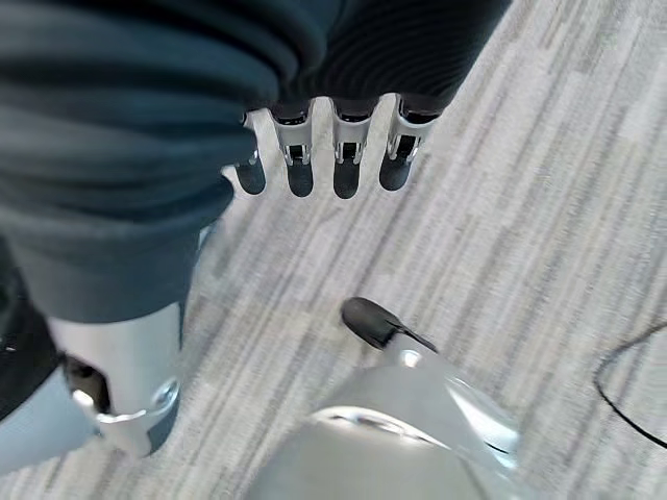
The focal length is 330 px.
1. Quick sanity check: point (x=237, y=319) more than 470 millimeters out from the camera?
Yes
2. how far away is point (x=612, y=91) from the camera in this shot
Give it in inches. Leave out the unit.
22.4
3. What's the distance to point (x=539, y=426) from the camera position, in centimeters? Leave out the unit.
52.4
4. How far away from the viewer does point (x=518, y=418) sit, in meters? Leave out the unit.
0.531
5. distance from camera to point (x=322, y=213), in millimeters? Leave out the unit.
640
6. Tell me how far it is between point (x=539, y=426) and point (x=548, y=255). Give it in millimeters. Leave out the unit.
277
